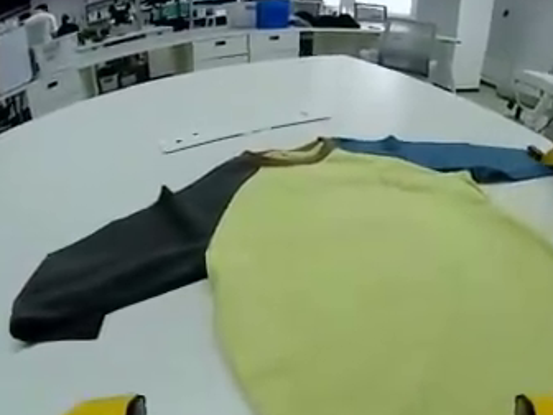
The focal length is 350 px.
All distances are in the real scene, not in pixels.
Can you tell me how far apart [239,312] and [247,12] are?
2835 mm

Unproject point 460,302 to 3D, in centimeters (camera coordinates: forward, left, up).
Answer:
(25.0, -15.0, -7.5)

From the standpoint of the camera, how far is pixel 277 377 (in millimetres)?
211

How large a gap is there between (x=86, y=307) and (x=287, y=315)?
17.6cm

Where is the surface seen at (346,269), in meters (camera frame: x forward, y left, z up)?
(0.288, -0.059, -0.052)

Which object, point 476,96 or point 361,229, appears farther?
point 476,96

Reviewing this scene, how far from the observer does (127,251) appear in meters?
0.320

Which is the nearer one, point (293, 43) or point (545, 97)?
point (545, 97)

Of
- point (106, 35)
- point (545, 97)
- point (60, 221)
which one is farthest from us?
point (106, 35)

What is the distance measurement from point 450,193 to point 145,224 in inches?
13.64

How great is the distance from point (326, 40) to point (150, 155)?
101.67 inches

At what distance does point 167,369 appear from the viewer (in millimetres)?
221

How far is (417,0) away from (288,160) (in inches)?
175.09

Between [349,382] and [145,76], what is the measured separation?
4.812m

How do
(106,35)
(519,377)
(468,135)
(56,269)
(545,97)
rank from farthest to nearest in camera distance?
(106,35) → (545,97) → (468,135) → (56,269) → (519,377)

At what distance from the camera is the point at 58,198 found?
438 millimetres

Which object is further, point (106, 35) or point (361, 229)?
point (106, 35)

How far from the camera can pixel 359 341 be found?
22.9 centimetres

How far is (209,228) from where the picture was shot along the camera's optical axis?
343mm

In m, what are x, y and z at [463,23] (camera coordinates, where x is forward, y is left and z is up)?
(3.245, -2.052, 2.254)

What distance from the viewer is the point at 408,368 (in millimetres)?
207

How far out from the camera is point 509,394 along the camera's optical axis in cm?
17.5

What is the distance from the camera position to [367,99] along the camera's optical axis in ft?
2.303
